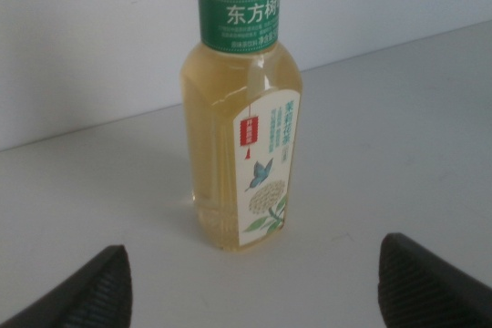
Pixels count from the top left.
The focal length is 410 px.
Still short of the tea bottle near (240, 137) after the jaws advance 2.2 inches straight ahead? Reply YES or NO.
YES

